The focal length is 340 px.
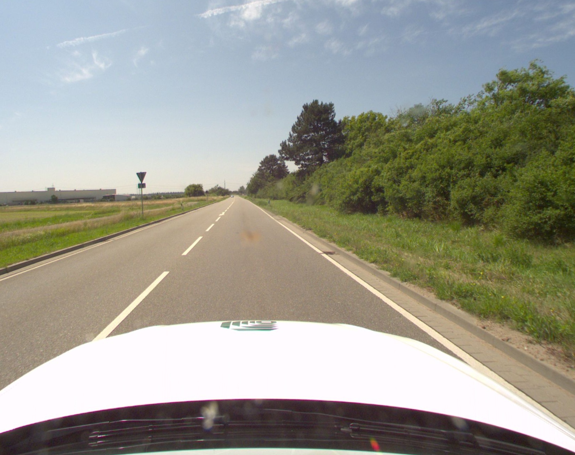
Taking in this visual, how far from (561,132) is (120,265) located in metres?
13.2

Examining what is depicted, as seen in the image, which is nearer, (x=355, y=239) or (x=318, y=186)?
(x=355, y=239)

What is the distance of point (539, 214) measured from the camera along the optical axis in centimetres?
902

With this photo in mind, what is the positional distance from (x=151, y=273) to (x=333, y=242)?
17.5 feet

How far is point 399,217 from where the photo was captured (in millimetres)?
16136

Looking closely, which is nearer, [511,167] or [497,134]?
[511,167]

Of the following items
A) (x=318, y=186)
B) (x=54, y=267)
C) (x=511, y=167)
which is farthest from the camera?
(x=318, y=186)

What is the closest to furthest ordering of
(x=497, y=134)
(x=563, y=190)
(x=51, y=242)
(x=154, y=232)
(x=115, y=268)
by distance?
(x=115, y=268), (x=563, y=190), (x=51, y=242), (x=497, y=134), (x=154, y=232)

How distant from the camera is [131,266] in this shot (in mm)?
7526

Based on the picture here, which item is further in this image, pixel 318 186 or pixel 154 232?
pixel 318 186

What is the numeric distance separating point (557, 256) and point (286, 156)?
35.8 metres

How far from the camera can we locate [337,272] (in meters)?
7.02

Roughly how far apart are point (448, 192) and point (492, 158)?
176cm

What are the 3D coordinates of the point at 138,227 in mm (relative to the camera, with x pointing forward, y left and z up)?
(17886, 8171, -11)

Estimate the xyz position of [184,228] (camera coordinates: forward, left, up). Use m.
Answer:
(17.04, 5.36, -0.04)

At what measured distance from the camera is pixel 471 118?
1913 centimetres

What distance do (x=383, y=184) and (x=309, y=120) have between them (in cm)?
2708

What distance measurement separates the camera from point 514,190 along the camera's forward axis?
30.8ft

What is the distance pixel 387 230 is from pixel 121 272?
28.2 feet

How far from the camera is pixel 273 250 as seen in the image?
938 centimetres

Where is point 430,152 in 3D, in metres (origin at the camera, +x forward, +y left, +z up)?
(15.68, -6.14, 3.27)

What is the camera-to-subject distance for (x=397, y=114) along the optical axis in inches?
1009

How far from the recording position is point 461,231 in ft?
37.5
